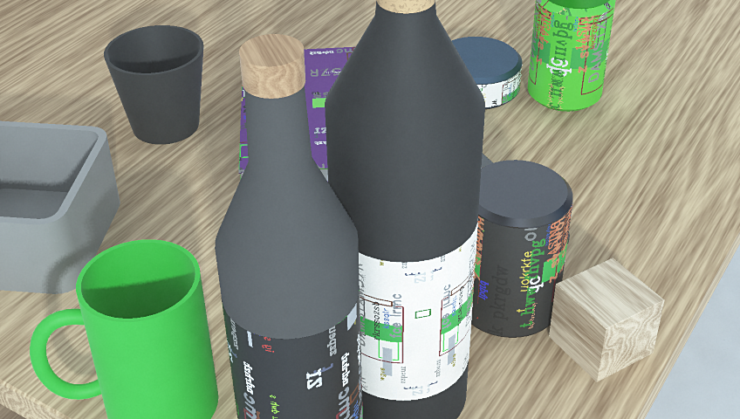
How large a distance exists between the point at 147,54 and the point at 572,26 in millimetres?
385

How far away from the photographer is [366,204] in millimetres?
578

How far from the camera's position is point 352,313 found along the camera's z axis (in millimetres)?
576

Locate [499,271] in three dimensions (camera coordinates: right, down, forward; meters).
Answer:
(0.088, 0.042, 0.723)

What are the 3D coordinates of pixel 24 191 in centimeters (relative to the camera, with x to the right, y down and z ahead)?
(-29.3, -1.5, 90.3)

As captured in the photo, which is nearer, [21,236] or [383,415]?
[383,415]

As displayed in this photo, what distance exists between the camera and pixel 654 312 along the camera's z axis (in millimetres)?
721

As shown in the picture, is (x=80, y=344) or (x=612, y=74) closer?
(x=80, y=344)

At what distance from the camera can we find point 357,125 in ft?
1.817

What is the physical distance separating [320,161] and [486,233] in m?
0.240

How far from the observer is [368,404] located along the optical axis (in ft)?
2.228

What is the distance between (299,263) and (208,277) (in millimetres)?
302

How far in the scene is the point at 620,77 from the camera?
1042 mm

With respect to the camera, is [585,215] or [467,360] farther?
[585,215]

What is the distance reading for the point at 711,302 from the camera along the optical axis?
6.176 feet

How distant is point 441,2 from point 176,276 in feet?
1.922

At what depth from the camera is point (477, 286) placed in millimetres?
744
